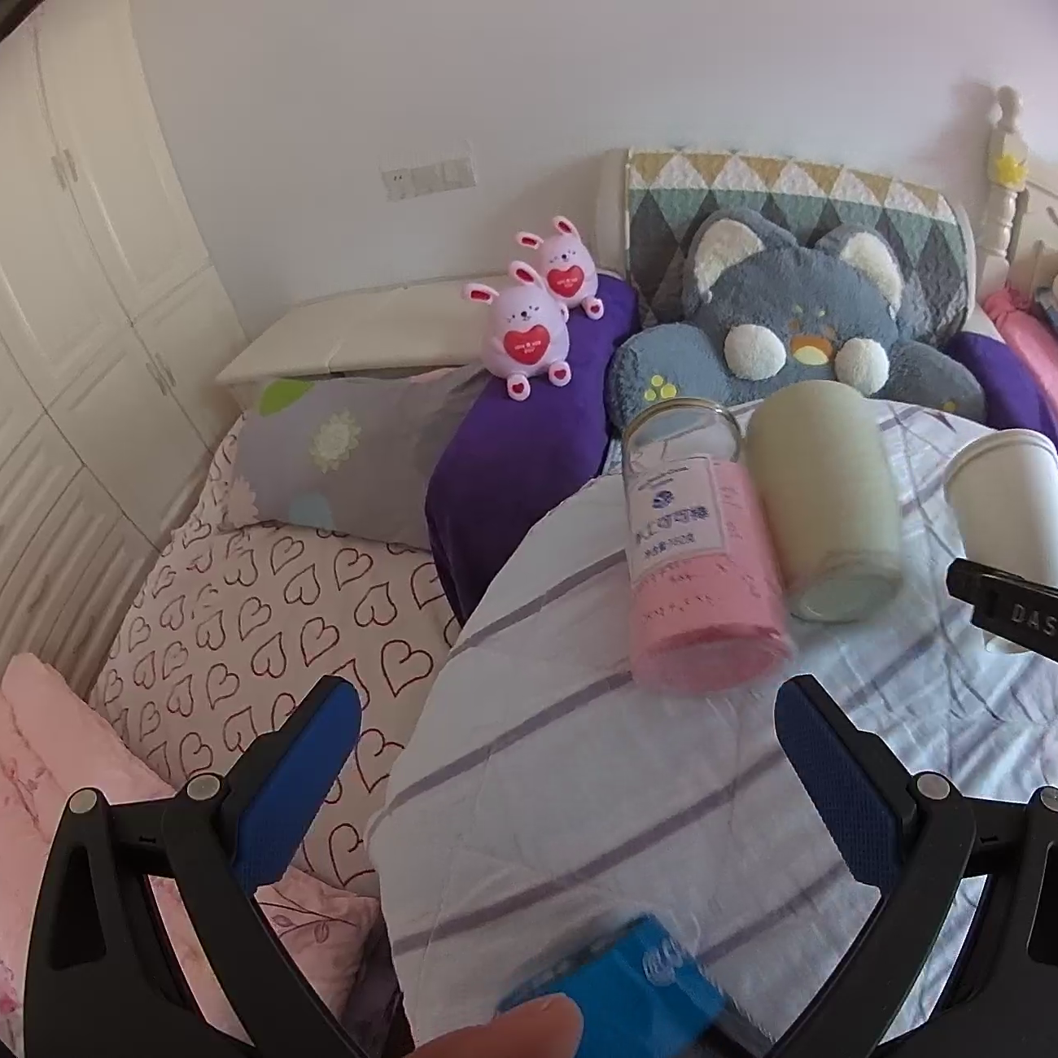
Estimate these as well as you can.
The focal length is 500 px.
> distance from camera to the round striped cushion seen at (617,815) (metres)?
0.183
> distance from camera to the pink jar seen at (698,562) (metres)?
0.185
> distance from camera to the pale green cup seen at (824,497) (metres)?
0.200
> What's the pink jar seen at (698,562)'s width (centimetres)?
6.2
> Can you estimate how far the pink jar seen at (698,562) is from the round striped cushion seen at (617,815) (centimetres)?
10.9
